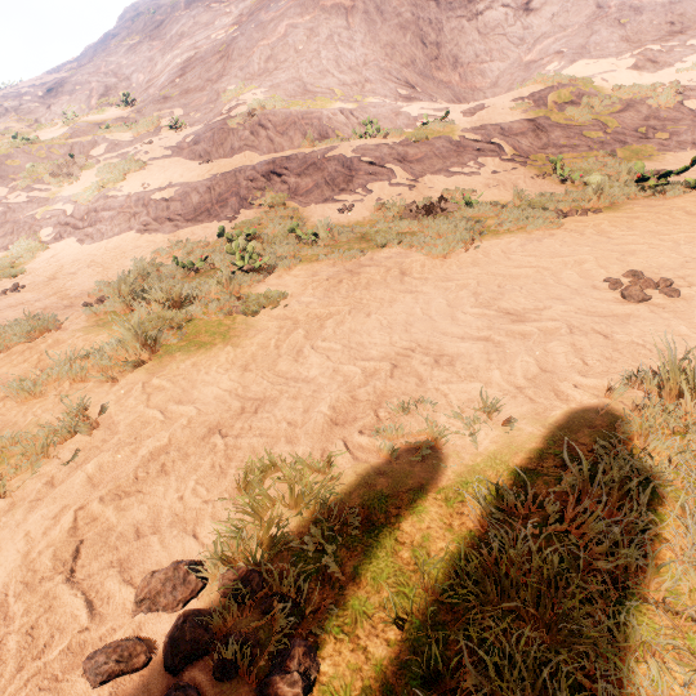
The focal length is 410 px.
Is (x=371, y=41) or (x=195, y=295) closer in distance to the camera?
(x=195, y=295)

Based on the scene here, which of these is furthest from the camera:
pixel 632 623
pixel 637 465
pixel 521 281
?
pixel 521 281

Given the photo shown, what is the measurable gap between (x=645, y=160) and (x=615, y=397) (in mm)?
10954

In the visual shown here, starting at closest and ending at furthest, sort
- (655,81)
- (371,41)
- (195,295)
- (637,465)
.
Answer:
(637,465), (195,295), (655,81), (371,41)

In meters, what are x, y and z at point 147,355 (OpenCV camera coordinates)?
(-1.82, 0.06, 3.74)

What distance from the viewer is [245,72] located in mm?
16332

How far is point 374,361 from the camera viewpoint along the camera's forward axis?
3076 millimetres

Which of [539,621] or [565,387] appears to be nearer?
[539,621]

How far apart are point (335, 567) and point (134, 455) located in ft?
5.10

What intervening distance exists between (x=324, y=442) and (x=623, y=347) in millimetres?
2084

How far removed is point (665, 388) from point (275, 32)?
20351 millimetres

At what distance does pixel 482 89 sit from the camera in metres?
16.7

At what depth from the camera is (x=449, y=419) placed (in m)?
2.33

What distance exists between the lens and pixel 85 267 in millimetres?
8992

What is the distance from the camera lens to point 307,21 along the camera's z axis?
662 inches

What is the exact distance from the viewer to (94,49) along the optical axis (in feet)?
102

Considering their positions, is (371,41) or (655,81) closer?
(655,81)

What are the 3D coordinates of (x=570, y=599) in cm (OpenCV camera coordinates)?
(71, 81, 134)

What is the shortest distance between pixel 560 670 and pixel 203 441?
6.62 feet

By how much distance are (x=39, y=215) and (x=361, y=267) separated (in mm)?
11776

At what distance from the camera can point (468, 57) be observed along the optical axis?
17.0 metres

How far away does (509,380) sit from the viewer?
264 cm

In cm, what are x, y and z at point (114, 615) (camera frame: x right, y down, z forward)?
(-89, 102, 158)
